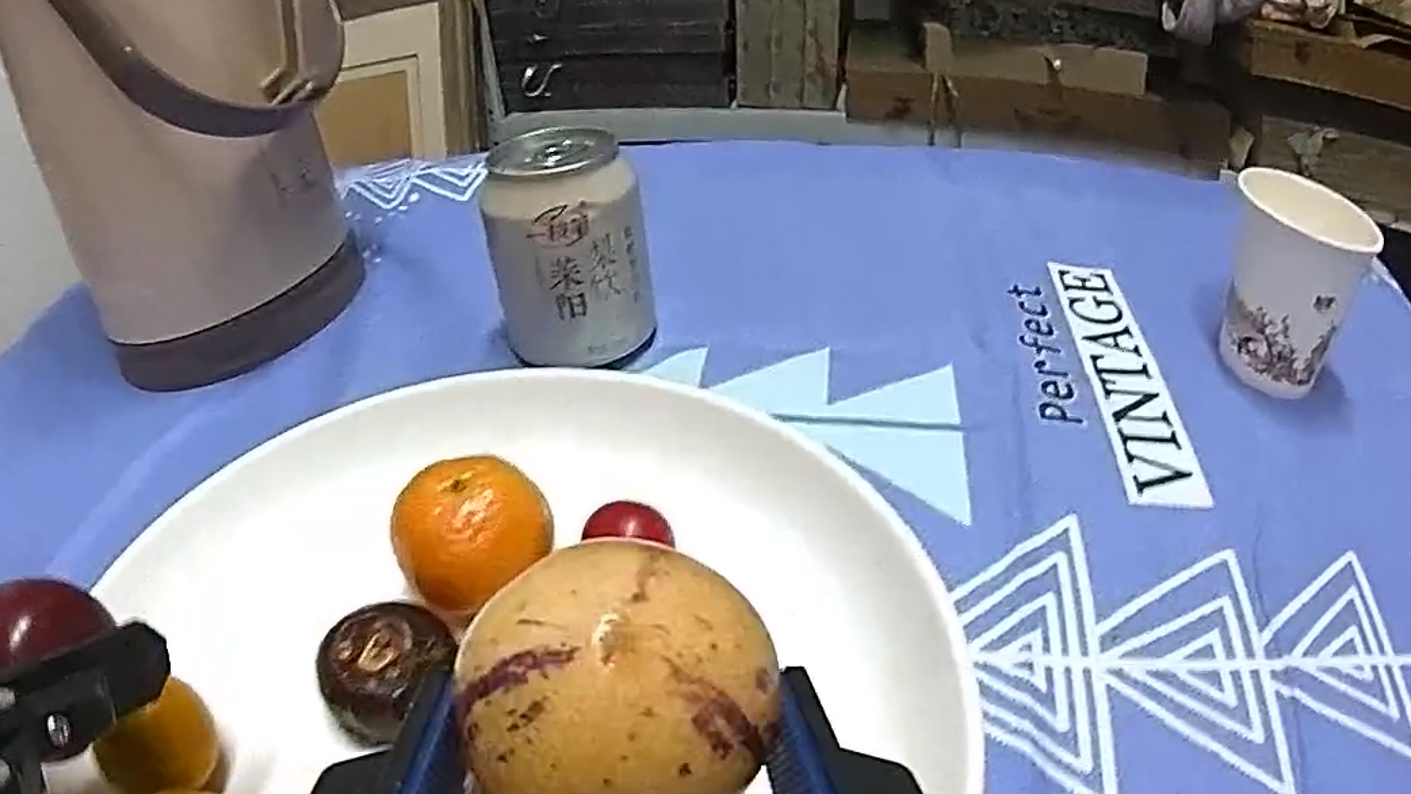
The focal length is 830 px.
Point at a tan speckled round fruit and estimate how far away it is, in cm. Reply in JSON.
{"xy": [614, 683], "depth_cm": 10.0}
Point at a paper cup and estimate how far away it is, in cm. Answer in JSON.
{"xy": [1306, 249], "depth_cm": 23.0}
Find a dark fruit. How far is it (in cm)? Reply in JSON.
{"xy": [373, 653], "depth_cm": 20.7}
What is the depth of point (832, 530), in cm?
22.3
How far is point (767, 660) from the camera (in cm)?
10.9
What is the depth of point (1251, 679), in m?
0.19
